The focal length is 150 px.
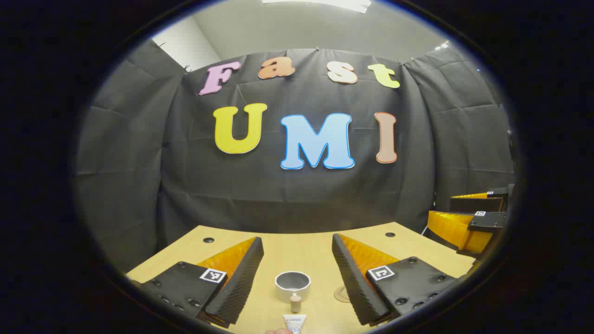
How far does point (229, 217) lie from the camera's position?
0.67 m

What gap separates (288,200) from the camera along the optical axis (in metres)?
0.67

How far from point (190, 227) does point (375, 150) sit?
3.648ft

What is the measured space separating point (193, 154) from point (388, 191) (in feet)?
3.44

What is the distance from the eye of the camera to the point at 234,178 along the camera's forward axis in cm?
65.5

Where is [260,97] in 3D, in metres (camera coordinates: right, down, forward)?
(-0.175, -0.396, 0.614)

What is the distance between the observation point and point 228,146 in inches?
24.37

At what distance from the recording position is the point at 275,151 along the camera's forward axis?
0.65 m

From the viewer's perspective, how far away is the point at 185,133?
0.62 m

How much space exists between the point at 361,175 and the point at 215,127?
76.5 centimetres

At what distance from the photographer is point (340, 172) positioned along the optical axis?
2.194ft

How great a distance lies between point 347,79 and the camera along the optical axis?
59.7 centimetres

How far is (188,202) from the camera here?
644 mm

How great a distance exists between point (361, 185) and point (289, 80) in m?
0.69

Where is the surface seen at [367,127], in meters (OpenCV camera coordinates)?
(0.341, -0.239, 0.635)

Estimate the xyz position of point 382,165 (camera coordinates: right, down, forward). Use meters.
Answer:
(0.438, -0.029, 0.670)

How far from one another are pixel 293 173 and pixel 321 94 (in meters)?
0.45

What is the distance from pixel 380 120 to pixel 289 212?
0.69 m
